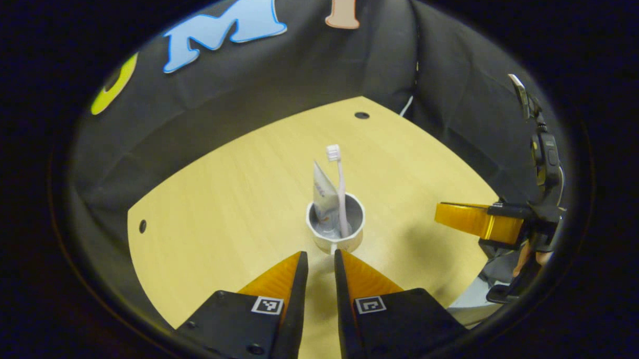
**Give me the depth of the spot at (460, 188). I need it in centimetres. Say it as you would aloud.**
thirty-six centimetres

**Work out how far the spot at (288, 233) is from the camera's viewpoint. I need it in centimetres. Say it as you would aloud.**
thirty-one centimetres

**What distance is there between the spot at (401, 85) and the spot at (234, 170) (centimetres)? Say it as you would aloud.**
ninety centimetres

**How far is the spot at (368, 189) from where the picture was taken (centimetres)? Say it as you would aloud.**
thirty-seven centimetres

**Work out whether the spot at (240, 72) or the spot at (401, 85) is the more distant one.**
the spot at (401, 85)

